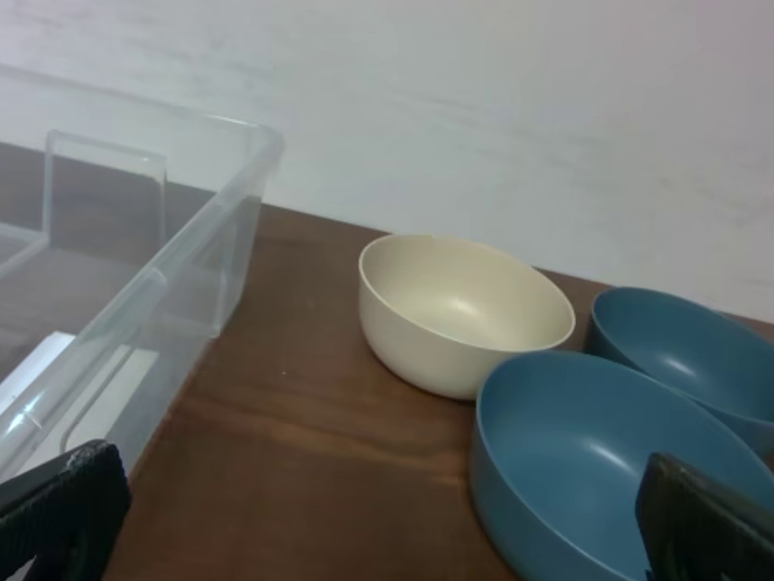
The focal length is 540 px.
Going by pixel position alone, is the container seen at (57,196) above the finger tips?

yes

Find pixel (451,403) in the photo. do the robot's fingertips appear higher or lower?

lower

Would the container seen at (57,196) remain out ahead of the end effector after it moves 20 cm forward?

yes

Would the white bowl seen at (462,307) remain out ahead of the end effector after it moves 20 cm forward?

yes

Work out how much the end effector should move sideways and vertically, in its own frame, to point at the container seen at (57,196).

left 24.9 cm, then down 3.0 cm

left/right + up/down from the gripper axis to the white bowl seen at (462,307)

right 7.7 cm, then down 14.0 cm

